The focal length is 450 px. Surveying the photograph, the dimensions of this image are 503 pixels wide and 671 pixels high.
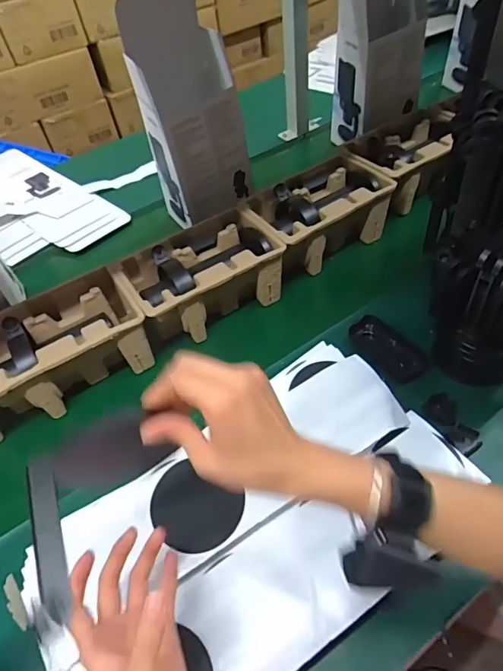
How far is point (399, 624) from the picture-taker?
42.4 centimetres

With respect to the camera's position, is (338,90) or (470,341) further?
(338,90)

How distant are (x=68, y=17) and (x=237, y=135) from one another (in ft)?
3.90

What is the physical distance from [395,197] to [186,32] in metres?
0.45

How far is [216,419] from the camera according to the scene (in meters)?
0.29

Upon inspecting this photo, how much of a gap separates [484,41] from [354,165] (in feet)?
0.97

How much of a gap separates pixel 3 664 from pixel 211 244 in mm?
567

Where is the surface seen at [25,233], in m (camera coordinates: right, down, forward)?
(-0.463, -0.209, 0.920)

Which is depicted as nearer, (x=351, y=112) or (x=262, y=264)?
(x=262, y=264)

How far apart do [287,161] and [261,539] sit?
3.044 ft

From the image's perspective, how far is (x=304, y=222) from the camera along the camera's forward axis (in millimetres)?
685

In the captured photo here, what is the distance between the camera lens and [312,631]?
393 millimetres

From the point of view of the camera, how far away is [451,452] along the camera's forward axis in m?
0.48

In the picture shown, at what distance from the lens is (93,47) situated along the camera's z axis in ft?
5.23

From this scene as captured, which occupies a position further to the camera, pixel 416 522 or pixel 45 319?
pixel 45 319

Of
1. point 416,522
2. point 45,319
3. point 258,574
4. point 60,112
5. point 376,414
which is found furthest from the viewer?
point 60,112

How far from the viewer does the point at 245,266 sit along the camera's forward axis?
0.63m

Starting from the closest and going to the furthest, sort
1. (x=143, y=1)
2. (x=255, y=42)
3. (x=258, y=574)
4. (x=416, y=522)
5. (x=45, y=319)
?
(x=416, y=522)
(x=258, y=574)
(x=45, y=319)
(x=143, y=1)
(x=255, y=42)

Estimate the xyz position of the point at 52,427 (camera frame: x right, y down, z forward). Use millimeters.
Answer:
(-279, 129, 631)

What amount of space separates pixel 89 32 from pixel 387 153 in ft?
4.32

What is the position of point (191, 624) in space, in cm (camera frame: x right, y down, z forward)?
(-5.4, 26.2, 40.8)

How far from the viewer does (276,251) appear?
2.116 ft

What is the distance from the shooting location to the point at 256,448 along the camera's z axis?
294 mm
